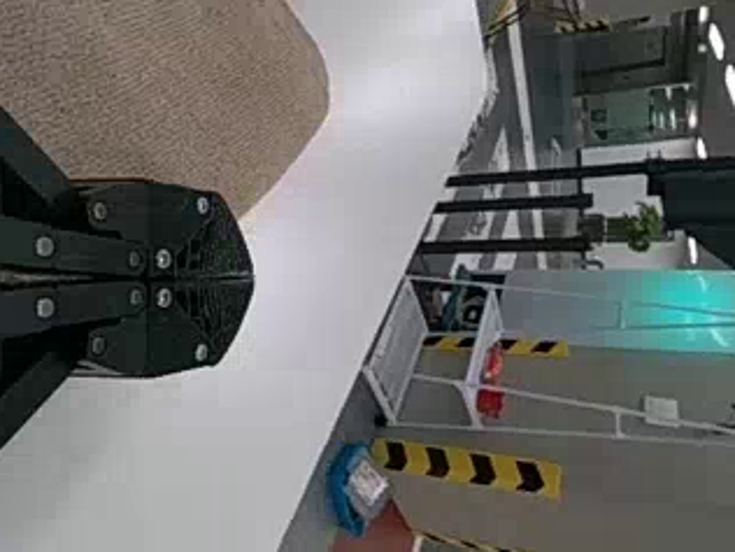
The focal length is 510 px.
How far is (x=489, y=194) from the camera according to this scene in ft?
13.43

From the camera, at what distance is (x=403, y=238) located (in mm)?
506

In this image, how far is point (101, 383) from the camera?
0.23 m

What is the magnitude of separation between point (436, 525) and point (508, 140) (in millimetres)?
3588

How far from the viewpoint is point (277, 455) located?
1.105 ft

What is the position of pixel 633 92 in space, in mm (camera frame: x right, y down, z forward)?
(4889, -3387, 8759)

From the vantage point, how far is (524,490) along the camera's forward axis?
6.254ft

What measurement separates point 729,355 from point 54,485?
2.41 metres

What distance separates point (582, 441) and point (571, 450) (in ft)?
0.20

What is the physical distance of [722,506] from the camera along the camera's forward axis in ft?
5.17

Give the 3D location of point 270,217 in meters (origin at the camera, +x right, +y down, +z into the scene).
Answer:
(-0.061, -0.038, 0.334)

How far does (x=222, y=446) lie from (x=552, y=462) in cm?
189.3

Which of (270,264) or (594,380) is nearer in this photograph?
(270,264)

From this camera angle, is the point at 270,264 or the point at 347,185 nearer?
the point at 270,264

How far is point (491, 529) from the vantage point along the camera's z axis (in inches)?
89.90

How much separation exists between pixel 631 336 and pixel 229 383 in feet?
7.51

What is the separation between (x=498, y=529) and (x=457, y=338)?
90.0 cm

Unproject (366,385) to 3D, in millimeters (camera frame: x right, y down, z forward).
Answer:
(0, 469, 2185)

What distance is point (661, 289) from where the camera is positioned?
239.1 centimetres

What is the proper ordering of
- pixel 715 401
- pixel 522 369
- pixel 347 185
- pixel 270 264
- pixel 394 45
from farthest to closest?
pixel 522 369 > pixel 715 401 > pixel 394 45 > pixel 347 185 > pixel 270 264

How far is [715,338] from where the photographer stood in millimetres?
2044

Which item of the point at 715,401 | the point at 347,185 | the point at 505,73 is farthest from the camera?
the point at 505,73
